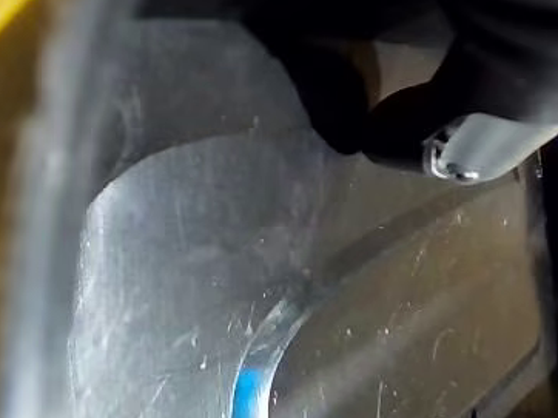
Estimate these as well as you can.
The distance from the camera to the spot at (310, 199) is 8.6 centimeters.
The distance separating the spot at (310, 199) and the spot at (116, 190) is roughly 3.7 centimeters.
From where the picture was taken, the spot at (430, 372) is about 11.7 centimeters away.
Between the spot at (398, 37) and the spot at (110, 111), the nearer to the camera turns out to be the spot at (110, 111).
The distance from the camera to the spot at (63, 344) is 5.4 centimeters.
